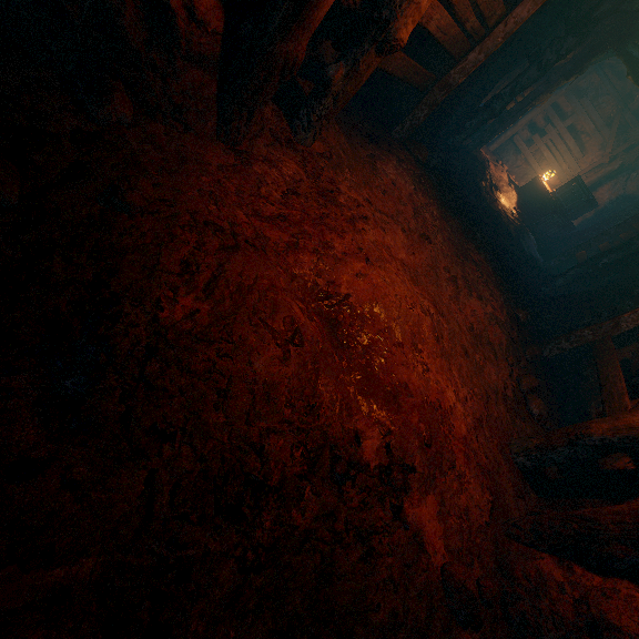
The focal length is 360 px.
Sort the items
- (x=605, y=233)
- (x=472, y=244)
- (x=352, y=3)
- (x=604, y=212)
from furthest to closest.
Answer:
(x=604, y=212) > (x=605, y=233) > (x=472, y=244) > (x=352, y=3)

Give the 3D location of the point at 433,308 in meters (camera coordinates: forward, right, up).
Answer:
(4.04, 1.30, 0.12)

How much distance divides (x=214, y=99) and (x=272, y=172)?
0.73 metres

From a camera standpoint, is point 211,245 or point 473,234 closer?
point 211,245

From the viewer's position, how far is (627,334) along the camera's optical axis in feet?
18.4

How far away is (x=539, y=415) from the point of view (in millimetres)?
4543

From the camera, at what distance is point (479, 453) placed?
10.4ft

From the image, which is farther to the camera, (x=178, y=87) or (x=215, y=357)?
(x=178, y=87)

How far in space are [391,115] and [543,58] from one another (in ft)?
11.8

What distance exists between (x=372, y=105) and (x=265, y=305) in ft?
17.6

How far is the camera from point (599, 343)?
16.3 feet

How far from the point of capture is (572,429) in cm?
334

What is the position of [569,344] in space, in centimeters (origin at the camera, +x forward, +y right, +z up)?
(536, 383, -39)

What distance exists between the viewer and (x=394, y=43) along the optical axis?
299 centimetres

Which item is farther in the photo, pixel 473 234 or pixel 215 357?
pixel 473 234

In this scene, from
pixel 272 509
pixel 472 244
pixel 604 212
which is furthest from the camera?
pixel 604 212

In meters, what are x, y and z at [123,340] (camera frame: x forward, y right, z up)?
(1.60, -0.88, -0.09)

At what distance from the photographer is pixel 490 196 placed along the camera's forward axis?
981 centimetres

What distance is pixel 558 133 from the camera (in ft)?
46.7

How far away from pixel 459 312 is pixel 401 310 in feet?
6.08

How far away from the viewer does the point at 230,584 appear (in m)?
1.53

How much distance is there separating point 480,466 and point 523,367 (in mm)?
2715

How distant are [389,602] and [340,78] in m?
4.02
